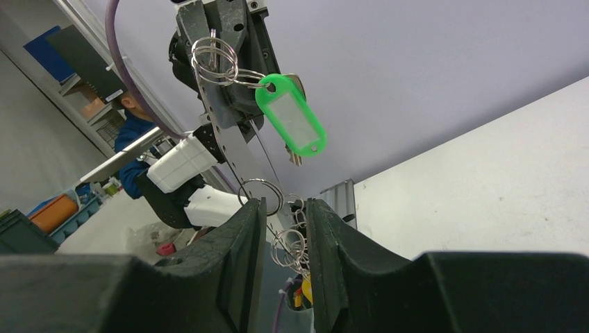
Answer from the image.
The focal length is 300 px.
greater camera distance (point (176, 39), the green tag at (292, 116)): Point (176, 39).
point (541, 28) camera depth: 55.1 cm.
